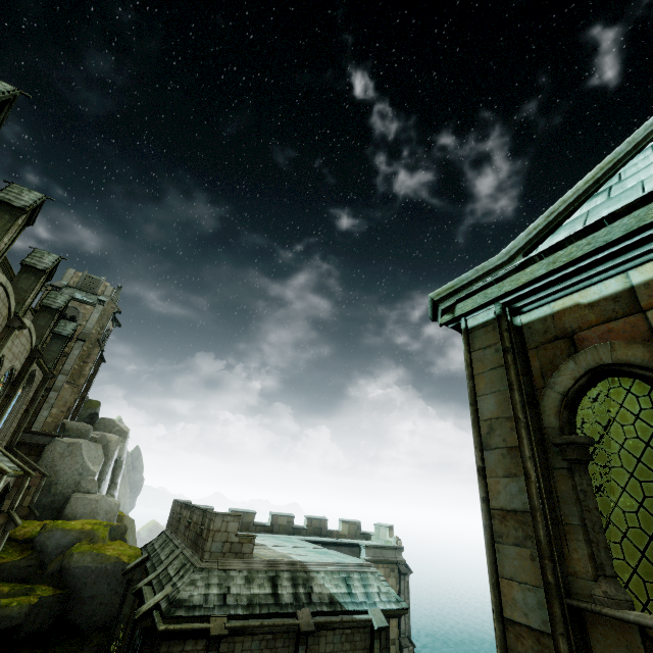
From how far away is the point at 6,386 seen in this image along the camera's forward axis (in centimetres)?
2228

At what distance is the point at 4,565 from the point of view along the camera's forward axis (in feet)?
66.0

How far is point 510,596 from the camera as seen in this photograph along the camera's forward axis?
2.95 metres

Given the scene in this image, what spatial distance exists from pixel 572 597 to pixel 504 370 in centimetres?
200

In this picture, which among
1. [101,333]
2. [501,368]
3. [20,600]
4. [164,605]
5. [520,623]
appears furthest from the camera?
[101,333]

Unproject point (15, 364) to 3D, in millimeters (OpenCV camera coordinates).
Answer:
(-21261, 2618, 22344)

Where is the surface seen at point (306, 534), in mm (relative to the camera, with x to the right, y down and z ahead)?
(-1845, 19257, 30281)

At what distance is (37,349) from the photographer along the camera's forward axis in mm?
24047

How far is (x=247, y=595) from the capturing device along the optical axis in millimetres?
13969

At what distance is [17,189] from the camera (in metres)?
16.7

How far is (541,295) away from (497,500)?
88.9 inches

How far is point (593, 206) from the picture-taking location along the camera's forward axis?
14.4 feet

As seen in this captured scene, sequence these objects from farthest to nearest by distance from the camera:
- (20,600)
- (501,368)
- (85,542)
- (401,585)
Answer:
1. (401,585)
2. (85,542)
3. (20,600)
4. (501,368)

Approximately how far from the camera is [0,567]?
20.0 m

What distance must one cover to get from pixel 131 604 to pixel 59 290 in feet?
98.7

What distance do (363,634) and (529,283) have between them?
61.3 feet

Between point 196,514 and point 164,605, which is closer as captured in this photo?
point 164,605

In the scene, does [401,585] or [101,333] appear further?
[101,333]

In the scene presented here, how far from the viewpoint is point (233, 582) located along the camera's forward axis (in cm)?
1415

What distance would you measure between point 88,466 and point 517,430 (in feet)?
121

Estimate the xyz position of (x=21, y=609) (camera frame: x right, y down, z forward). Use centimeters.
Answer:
(-1628, 1514, 1745)

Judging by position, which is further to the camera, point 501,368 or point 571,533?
point 501,368

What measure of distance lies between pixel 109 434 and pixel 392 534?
31.6m
